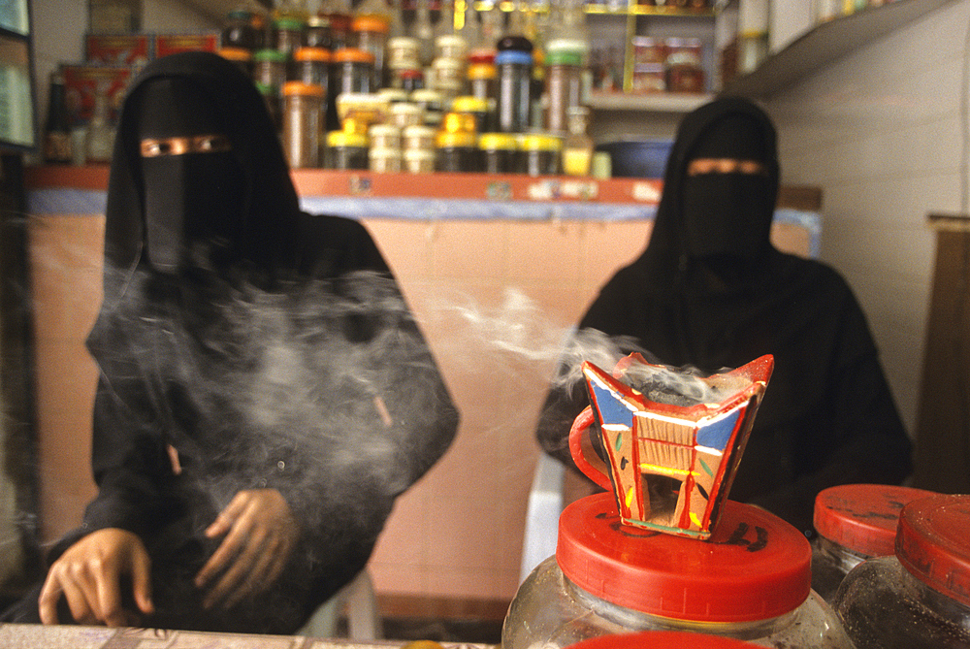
[INFO] more distant: the surface at (191, 382) or the jar with green lid located at (563, 87): the jar with green lid located at (563, 87)
[INFO] camera depth of the red plastic jar lid located at (688, 567): 377 mm
[INFO] the surface at (511, 524) distance to camera: 1460 mm
